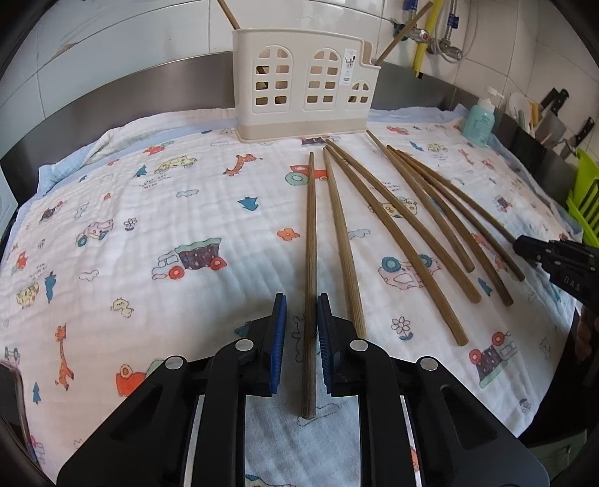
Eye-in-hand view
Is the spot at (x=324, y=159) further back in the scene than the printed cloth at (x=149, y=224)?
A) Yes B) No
A)

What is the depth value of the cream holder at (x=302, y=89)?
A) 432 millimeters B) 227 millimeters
B)

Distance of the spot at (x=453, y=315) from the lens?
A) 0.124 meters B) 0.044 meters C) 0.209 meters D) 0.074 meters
A)

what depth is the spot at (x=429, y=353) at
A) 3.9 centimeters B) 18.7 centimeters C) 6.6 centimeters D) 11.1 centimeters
D)

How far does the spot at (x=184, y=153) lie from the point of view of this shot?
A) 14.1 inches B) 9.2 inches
B)

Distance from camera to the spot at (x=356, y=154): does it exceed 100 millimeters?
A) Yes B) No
A)

